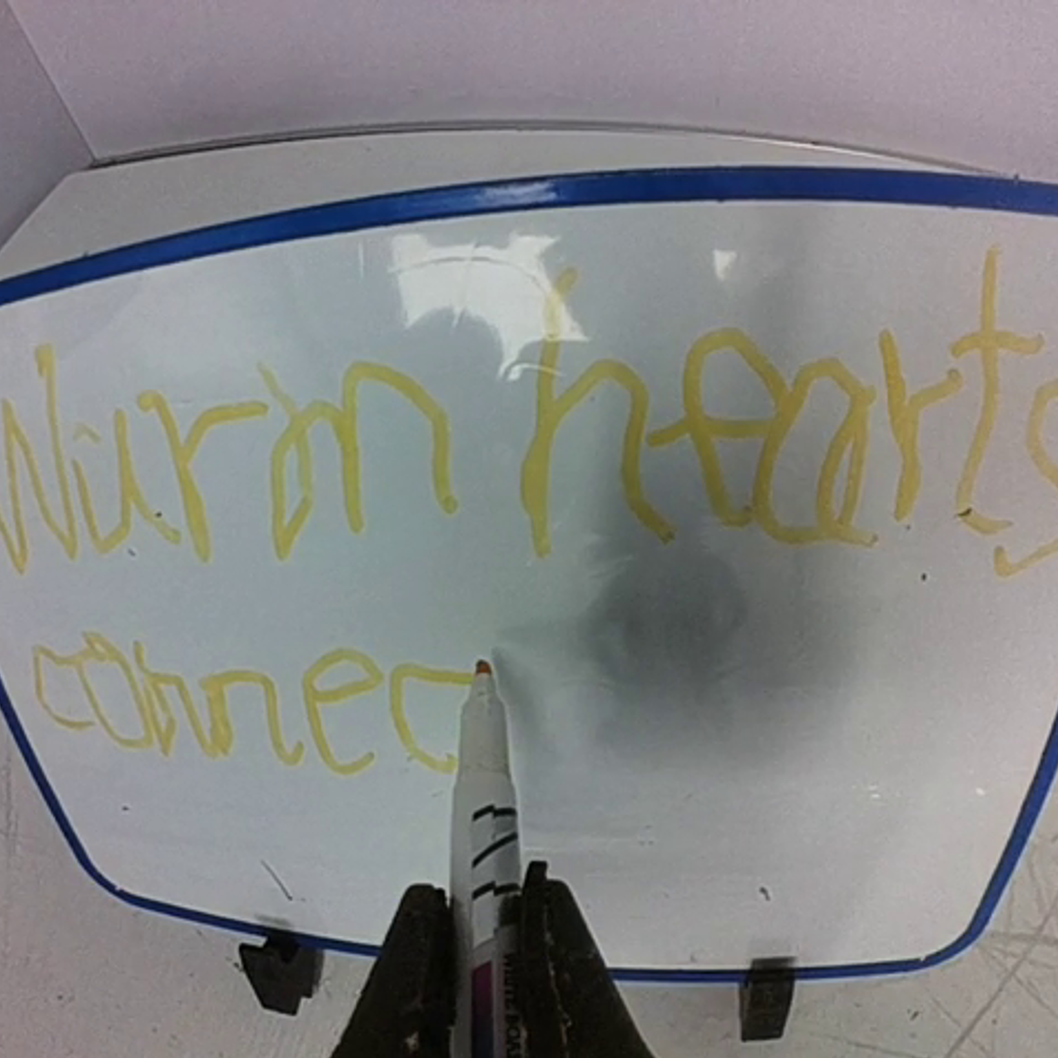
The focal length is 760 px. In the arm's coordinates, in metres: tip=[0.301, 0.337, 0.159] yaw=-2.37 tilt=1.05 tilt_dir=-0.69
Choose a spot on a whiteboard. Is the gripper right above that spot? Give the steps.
Whiteboard: at (755, 454)
Going straight down, the gripper lands at: (586, 944)
Gap right in the picture ≈ 0.048 m
Gap up in the picture ≈ 0.075 m
Picture right, in the arm's axes = (cos(yaw), sin(yaw)) = (cos(-2.37), sin(-2.37)) = (-0.717, -0.697)
Picture up, in the arm's axes = (-sin(yaw), cos(yaw)) = (0.697, -0.717)
Move = gap right × picture right + gap up × picture up = 0.048 × (-0.717, -0.697) + 0.075 × (0.697, -0.717) = (0.018, -0.087) m
Goal = tip + move = (0.301, 0.337) + (0.018, -0.087) = (0.319, 0.250) m
Distance to move = √(0.018² + (-0.087)²) = 0.089 m
Lined up (within 0.02 m)? 0.089 ≥ 0.02, so no
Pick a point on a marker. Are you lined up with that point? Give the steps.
Marker: at (485, 862)
Going straight down, the gripper lands at: (586, 944)
Gap right in the picture ≈ -0.001 m
Gap up in the picture ≈ 0.006 m
Picture right, in the arm's axes = (cos(yaw), sin(yaw)) = (cos(-2.37), sin(-2.37)) = (-0.717, -0.697)
Picture up, in the arm's axes = (-sin(yaw), cos(yaw)) = (0.697, -0.717)
Move = gap right × picture right + gap up × picture up = -0.001 × (-0.717, -0.697) + 0.006 × (0.697, -0.717) = (0.005, -0.004) m
Goal = tip + move = (0.301, 0.337) + (0.005, -0.004) = (0.306, 0.333) m
Distance to move = √(0.005² + (-0.004)²) = 0.006 m
Lined up (within 0.02 m)? 0.006 < 0.02, so yes
